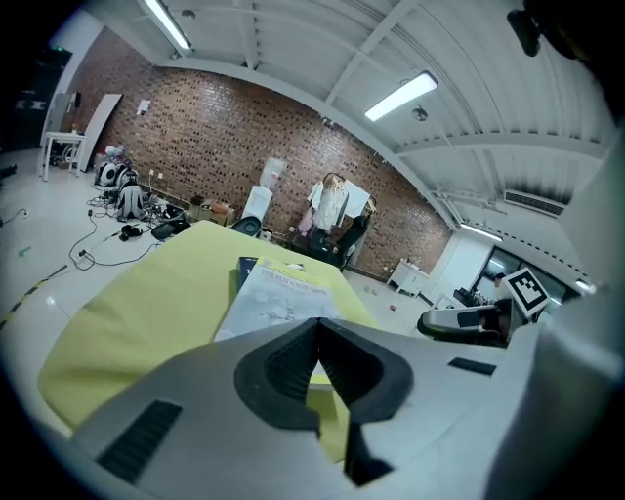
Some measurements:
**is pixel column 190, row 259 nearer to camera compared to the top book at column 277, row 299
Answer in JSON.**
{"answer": false}

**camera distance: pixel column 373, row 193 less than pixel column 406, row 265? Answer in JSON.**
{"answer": true}

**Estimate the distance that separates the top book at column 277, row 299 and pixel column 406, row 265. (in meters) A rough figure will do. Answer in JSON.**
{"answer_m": 4.1}

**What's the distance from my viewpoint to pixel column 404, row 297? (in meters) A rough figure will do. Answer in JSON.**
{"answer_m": 3.4}

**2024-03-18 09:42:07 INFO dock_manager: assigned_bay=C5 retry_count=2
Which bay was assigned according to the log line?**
C5

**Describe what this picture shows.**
A fisheye view from a gripper shows its jaws over books on a yellow-covered table, in a large room with a brick wall and a white ceiling.

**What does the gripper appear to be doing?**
It seems to be reaching toward the books on the table.

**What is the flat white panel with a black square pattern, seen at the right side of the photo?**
A fiducial marker tag

